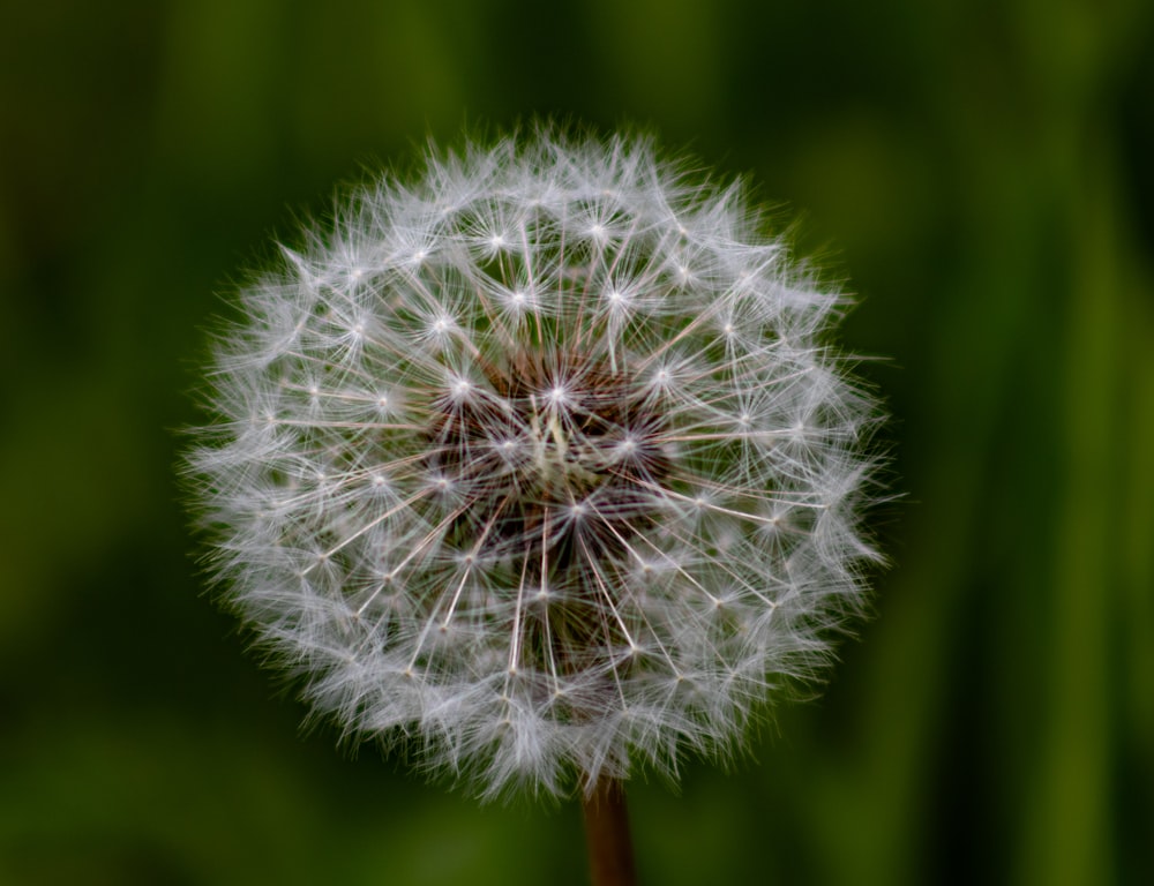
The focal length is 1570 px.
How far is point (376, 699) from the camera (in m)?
0.10
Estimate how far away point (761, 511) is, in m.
0.10
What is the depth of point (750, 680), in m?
0.10
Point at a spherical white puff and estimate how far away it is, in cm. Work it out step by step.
Pixel: (539, 465)
Edge pixels: (211, 405), (857, 516)
Size in the image = √((857 - 211)² + (516 - 405)²) = 655 px
True size ≈ 4.2 cm
Depth = focal length × true size / size in the image = 1570 × 4.2 / 655 = 10.1 cm
